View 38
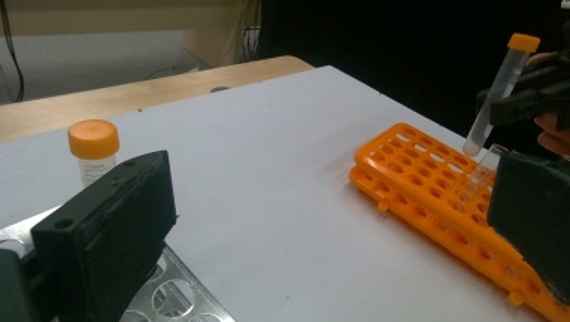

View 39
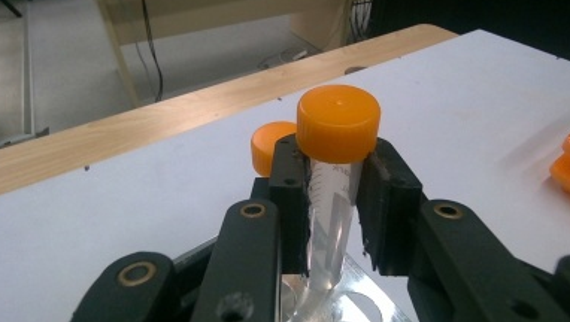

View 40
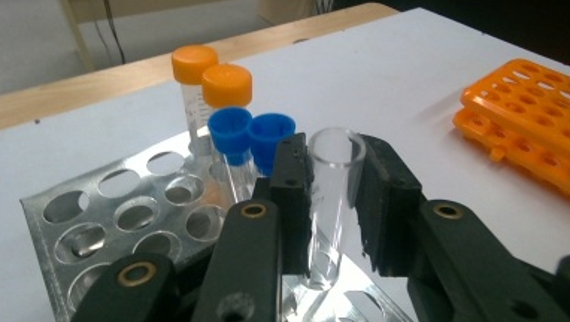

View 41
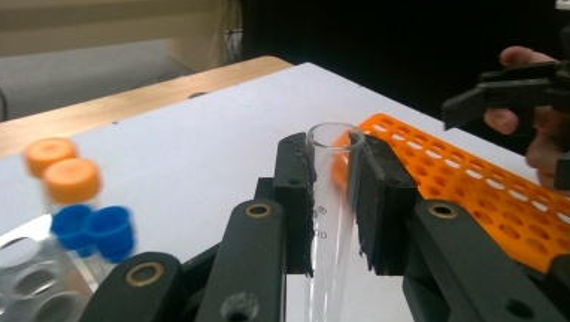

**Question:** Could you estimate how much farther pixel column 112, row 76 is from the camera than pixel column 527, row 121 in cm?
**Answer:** Looks like 164.9cm.

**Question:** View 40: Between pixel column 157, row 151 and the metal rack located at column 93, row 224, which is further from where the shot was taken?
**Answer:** pixel column 157, row 151

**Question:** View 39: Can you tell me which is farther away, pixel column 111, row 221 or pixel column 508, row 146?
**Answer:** Pixel column 508, row 146 is deeper.

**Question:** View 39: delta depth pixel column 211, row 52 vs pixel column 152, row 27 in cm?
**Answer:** 66.2cm farther.

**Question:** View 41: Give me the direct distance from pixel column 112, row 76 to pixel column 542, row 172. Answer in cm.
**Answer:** Roughly 210.4cm in a straight line.

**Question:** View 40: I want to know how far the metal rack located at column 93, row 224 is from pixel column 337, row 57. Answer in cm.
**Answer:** About 35.8cm.

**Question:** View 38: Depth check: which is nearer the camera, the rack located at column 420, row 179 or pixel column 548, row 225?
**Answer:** Pixel column 548, row 225 is nearer the lens.

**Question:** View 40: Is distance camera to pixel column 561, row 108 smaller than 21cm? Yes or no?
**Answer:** no

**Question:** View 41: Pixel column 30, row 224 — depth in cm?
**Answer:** That's 18.4cm.

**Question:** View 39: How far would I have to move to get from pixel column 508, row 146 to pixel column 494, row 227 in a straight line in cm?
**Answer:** Around 10.9cm, point to point.

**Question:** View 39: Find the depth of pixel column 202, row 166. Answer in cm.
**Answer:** It's 28.7cm away.

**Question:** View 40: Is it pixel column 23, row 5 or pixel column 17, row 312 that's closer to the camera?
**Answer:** pixel column 17, row 312

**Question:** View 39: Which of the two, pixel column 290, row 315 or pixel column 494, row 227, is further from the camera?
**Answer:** Pixel column 494, row 227 is deeper.

